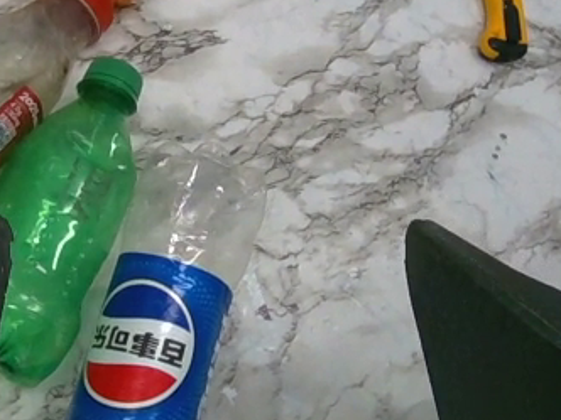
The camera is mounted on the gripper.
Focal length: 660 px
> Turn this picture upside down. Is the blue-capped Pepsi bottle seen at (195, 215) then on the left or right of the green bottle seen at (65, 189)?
left
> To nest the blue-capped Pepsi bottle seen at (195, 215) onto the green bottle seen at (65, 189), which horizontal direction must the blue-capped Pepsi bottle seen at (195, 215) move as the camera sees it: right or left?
left
